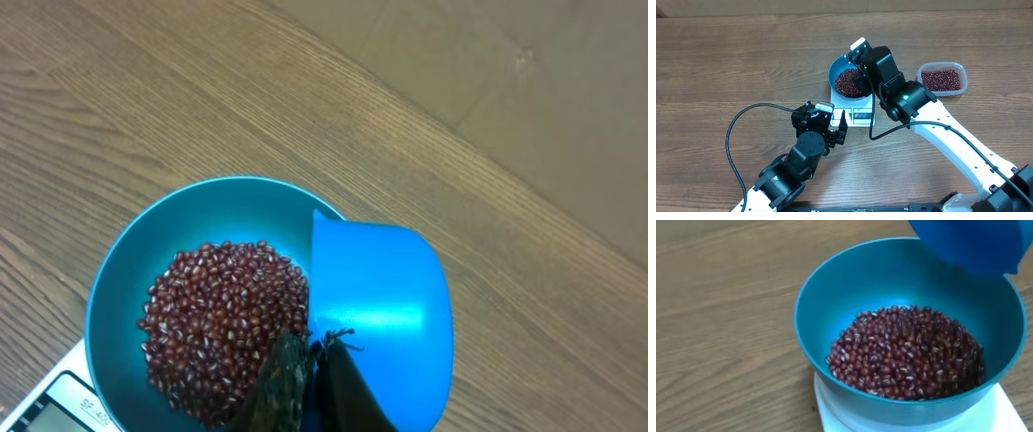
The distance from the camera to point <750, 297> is 46.4 centimetres.
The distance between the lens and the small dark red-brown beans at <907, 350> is 31.3 centimetres.
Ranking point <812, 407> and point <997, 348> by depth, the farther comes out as point <812, 407>.
